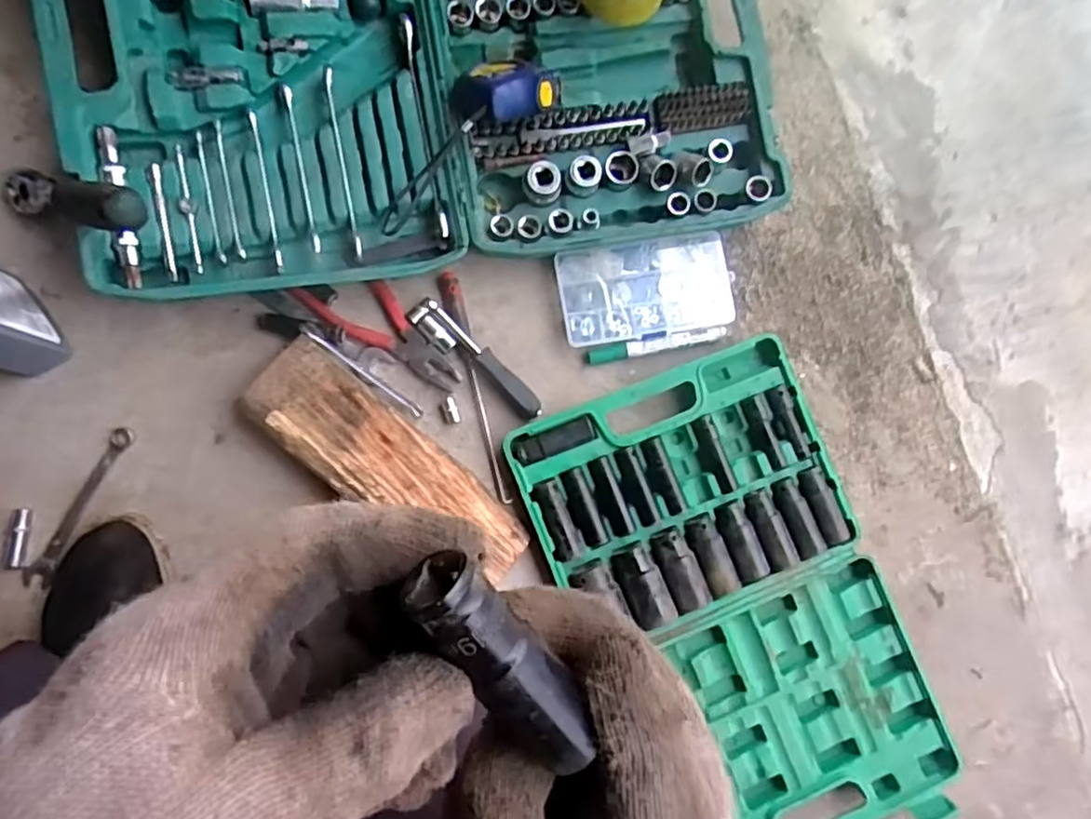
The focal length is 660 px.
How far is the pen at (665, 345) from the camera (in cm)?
67.2
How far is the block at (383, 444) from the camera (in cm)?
61.3
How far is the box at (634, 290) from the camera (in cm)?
67.4
